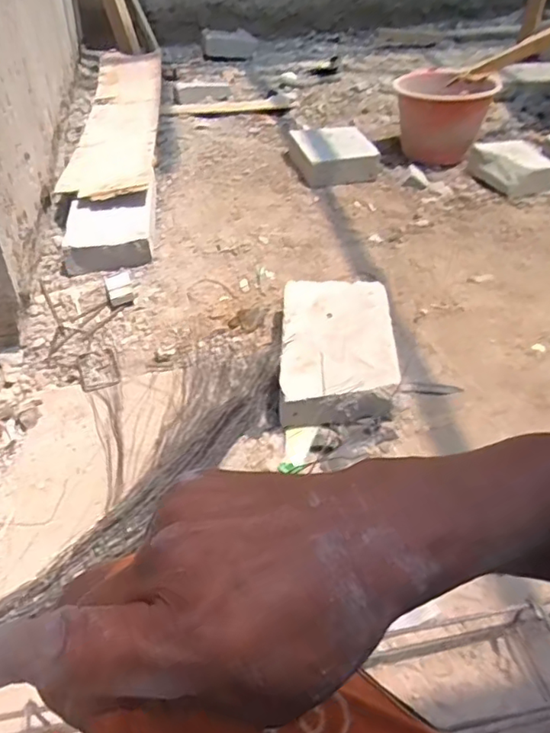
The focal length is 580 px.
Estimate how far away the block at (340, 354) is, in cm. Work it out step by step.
Endpoints: (339, 281), (339, 423)
Actual size ≈ 26.4 cm
Size in the image = 423 - 281 = 142 px
Distance from the camera = focal length * actual size / size in the image = 580 * 26.4 / 142 = 107.8 cm
